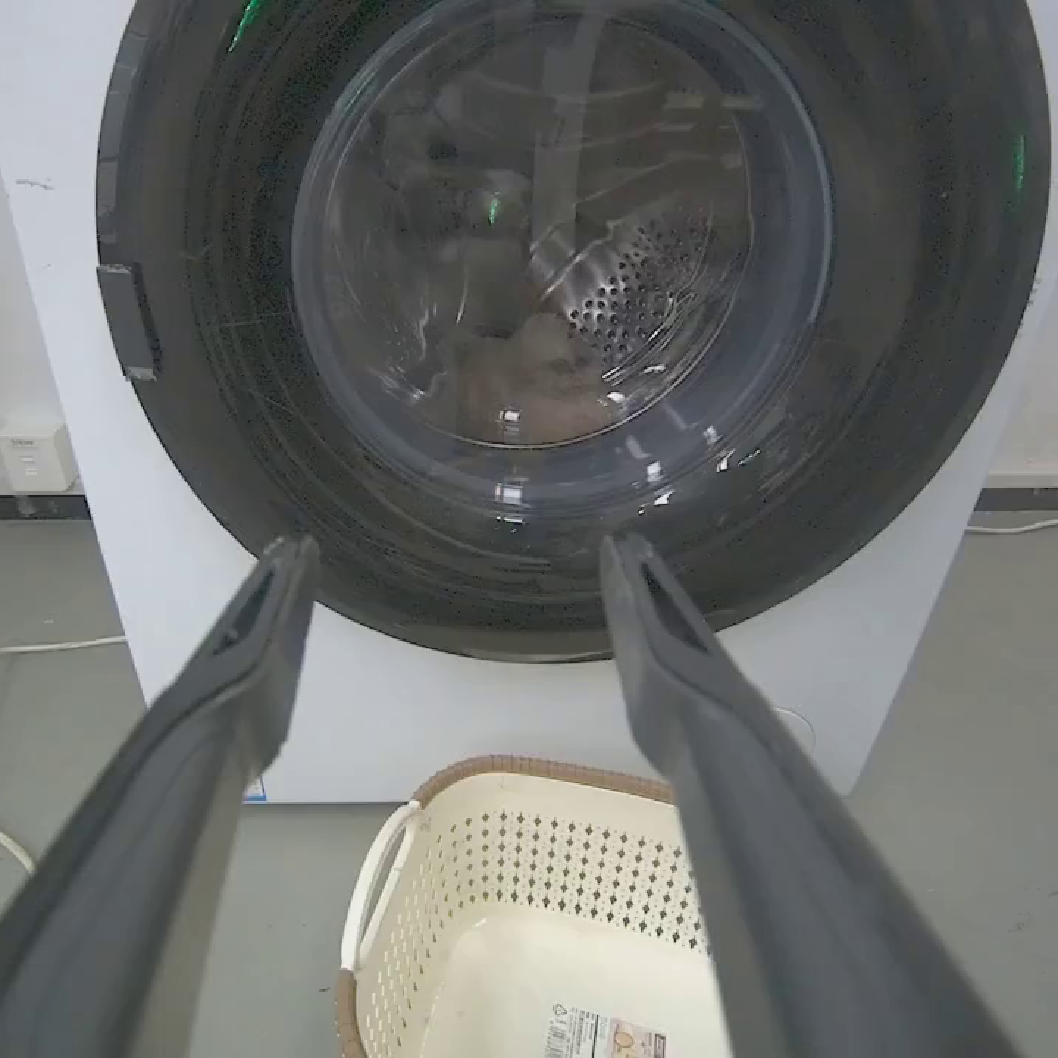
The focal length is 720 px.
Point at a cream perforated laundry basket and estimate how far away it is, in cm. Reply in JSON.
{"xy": [520, 935], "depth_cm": 56.3}
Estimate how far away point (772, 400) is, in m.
0.450
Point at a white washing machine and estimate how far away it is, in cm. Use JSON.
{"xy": [579, 269], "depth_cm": 44.8}
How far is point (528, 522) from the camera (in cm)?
48.3
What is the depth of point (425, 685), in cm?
56.6
